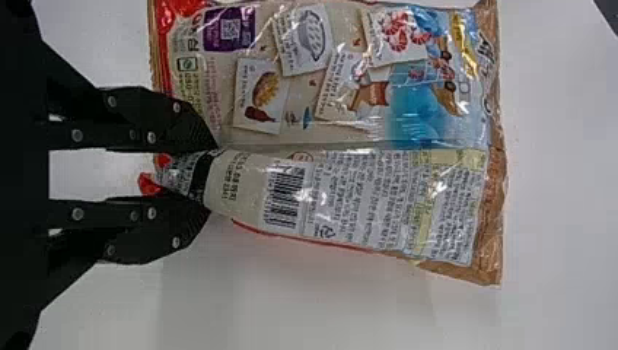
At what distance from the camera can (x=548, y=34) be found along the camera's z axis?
34.6 centimetres

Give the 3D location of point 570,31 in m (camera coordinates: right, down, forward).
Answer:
(0.288, -0.160, 0.353)

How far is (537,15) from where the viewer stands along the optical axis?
13.92 inches

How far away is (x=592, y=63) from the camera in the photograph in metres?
0.340

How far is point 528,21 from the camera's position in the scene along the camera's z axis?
34.9cm

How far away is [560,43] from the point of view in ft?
1.129

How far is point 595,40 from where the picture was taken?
13.96 inches

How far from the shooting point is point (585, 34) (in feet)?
1.166

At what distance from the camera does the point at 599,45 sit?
35.2 cm

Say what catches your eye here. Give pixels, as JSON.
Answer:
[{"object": "barcode", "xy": [283, 196]}]
